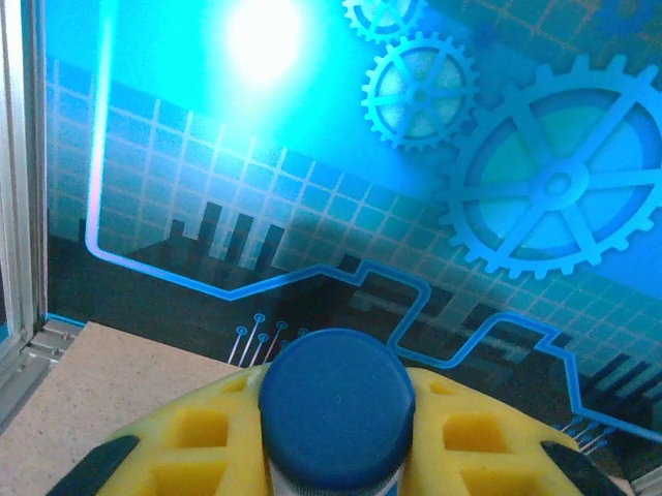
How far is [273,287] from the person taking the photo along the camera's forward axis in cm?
59.4

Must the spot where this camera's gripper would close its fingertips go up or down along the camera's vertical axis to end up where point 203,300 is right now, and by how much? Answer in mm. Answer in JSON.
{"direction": "down", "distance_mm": 46}

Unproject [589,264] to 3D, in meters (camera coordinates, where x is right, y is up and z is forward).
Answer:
(0.352, -0.023, 0.545)

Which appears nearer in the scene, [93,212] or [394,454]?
[394,454]

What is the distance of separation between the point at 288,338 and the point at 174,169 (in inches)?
12.39

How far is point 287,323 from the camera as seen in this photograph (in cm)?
63.5

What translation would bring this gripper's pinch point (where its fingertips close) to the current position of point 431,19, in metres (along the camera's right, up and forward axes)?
(0.098, 0.259, 0.299)

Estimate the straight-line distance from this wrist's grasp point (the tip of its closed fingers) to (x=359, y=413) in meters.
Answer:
0.024

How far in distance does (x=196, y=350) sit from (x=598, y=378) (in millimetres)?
679

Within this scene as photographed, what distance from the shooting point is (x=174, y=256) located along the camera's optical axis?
22.43 inches

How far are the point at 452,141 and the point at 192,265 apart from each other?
0.386 metres

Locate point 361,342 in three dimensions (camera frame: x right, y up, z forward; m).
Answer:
(0.006, -0.019, 0.080)

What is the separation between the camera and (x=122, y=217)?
1.761ft

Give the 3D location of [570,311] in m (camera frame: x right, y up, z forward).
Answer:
(0.356, -0.095, 0.593)

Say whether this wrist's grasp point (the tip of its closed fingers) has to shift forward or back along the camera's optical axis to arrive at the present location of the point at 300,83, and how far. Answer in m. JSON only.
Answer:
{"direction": "forward", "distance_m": 0.339}

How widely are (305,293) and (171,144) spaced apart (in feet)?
0.897

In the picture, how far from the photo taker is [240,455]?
5.8cm

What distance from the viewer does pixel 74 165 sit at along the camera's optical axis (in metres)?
0.497

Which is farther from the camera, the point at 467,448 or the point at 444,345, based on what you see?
the point at 444,345

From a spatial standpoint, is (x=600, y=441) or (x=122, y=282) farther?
(x=600, y=441)

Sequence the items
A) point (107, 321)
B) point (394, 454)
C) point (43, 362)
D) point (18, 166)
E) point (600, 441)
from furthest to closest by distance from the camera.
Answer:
point (600, 441), point (107, 321), point (43, 362), point (18, 166), point (394, 454)

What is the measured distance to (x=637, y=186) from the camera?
1.570 ft

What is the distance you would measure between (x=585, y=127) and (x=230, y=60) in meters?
0.396

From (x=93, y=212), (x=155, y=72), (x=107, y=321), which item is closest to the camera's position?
(x=155, y=72)

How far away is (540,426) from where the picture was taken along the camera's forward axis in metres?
0.066

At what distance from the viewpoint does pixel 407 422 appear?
0.070 metres

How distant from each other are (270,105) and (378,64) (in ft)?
0.408
